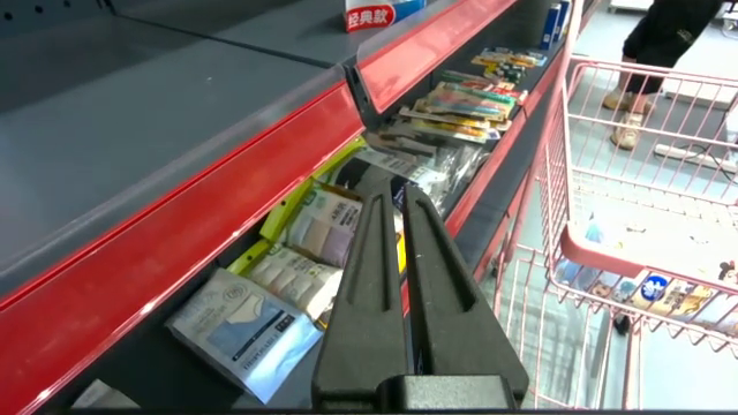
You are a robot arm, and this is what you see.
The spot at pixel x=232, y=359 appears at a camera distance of 19 inches.
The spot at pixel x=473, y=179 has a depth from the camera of 31 inches.
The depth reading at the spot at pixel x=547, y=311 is 43 inches.
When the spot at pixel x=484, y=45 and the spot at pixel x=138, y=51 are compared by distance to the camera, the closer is the spot at pixel x=138, y=51.
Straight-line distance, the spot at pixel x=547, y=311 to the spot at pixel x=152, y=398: 40 inches.
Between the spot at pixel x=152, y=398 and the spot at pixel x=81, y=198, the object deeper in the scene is the spot at pixel x=152, y=398.
